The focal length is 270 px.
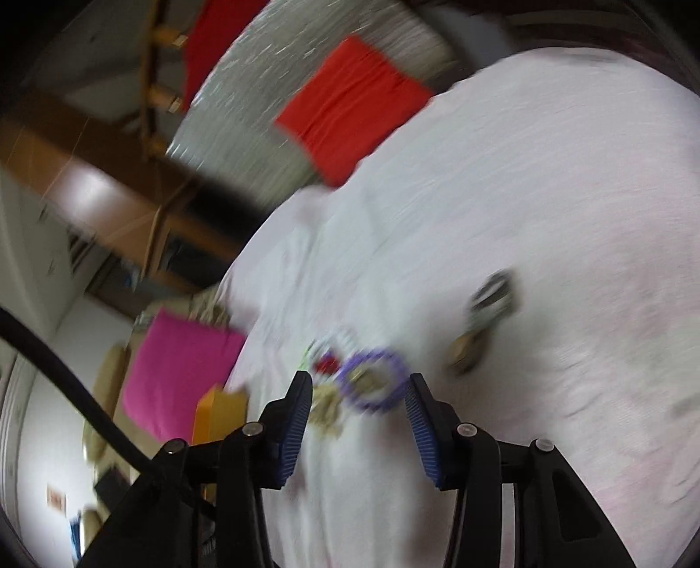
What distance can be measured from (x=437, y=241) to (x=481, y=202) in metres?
0.057

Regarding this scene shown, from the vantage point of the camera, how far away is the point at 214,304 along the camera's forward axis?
2.343 ft

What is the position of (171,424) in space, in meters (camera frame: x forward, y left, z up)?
(0.514, 0.465, -0.350)

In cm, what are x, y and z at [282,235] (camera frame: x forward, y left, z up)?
(62.4, 16.1, 11.7)

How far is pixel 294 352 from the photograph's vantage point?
0.370 meters

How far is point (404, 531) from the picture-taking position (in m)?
0.124

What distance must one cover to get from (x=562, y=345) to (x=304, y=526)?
27.9cm

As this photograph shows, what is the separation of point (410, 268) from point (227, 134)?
0.954m

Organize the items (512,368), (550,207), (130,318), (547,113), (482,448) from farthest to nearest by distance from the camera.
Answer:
(130,318) → (547,113) → (550,207) → (512,368) → (482,448)

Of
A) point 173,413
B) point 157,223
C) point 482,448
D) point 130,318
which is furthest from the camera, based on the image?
point 130,318

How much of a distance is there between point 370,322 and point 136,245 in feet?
3.890

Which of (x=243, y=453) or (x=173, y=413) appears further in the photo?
(x=173, y=413)

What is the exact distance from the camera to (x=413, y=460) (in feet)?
0.507

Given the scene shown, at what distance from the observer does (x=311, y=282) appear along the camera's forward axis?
1.456 feet

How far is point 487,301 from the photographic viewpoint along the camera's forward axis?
174mm

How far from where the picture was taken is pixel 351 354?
0.267m

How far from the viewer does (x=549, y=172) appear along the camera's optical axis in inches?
6.89

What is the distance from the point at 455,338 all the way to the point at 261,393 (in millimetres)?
332

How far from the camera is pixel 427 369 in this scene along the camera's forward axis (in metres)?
0.188

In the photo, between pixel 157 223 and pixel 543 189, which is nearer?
pixel 543 189

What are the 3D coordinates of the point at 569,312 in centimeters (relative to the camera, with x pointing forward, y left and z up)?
(12.4, -13.3, -1.4)

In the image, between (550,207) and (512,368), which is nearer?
(512,368)
